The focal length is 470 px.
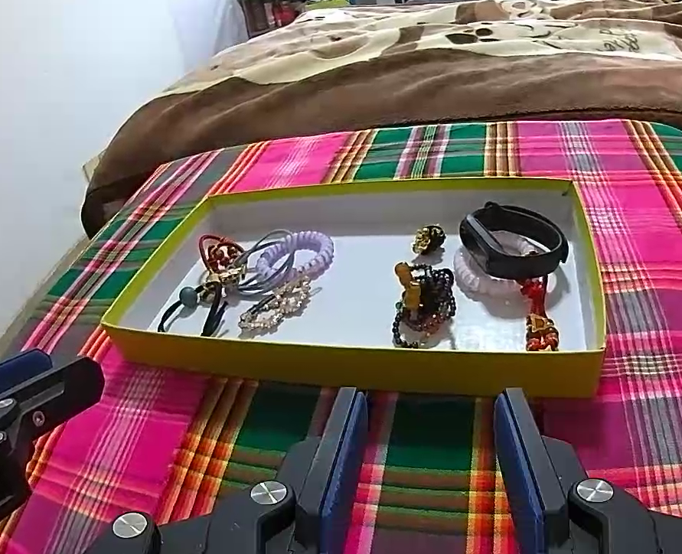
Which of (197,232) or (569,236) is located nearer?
(569,236)

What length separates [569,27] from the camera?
0.955 meters

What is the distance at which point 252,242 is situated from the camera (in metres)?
0.359

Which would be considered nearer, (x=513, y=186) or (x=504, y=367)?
(x=504, y=367)

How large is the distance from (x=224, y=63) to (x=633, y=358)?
44.98 inches

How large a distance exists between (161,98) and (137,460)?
0.944 meters

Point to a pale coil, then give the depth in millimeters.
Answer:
[488,285], 250 millimeters

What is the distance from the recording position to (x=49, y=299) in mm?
372

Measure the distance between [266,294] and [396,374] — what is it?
12.0cm

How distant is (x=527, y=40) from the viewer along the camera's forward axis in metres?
0.911

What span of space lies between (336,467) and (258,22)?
9.770 feet

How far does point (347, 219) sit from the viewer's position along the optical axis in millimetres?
339

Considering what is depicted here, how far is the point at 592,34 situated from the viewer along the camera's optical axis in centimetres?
92.5

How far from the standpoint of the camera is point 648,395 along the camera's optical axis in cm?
17.7

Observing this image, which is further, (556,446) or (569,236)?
(569,236)

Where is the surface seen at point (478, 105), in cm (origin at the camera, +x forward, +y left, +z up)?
(71.4, -21.8, 28.5)

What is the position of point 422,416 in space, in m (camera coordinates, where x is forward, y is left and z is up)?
(0.206, -0.036, -0.064)

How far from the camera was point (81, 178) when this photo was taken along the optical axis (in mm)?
1550
